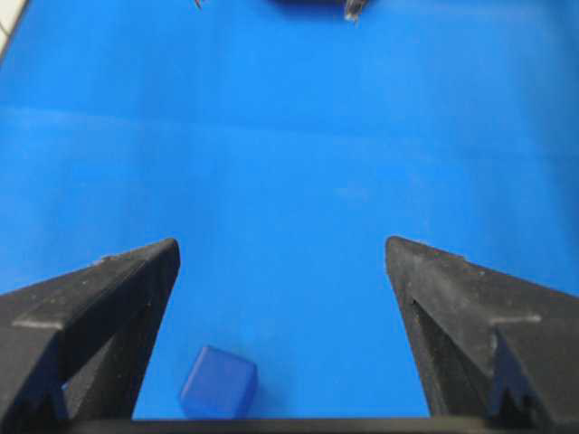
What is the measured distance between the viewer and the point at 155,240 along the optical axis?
1.561 ft

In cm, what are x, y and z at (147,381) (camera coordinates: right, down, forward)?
(-9.6, 10.9, 40.9)

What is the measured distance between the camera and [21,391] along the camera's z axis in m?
0.080

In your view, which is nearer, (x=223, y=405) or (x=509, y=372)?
(x=509, y=372)

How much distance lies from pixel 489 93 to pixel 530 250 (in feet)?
0.583

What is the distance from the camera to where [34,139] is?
526 mm

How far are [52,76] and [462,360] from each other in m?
0.550

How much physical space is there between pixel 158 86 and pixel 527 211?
0.362 m

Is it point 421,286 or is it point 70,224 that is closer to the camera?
point 421,286

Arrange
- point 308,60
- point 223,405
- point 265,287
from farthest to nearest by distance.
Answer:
1. point 308,60
2. point 265,287
3. point 223,405

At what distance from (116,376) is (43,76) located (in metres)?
0.524

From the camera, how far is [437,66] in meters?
0.599

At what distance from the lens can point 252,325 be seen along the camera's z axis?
440 mm

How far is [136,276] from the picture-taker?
12.5 centimetres

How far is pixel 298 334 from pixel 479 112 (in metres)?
0.290

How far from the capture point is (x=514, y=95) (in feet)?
1.901

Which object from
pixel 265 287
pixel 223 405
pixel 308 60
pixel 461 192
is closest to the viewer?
pixel 223 405

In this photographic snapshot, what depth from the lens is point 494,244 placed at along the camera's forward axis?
1.611 ft

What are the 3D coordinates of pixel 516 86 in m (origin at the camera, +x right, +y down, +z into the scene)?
(0.231, -0.138, 0.586)

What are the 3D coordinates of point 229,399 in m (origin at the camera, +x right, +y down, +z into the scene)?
(-0.035, 0.111, 0.372)

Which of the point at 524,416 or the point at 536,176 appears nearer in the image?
the point at 524,416

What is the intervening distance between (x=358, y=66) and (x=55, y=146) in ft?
0.996

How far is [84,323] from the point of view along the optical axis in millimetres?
101
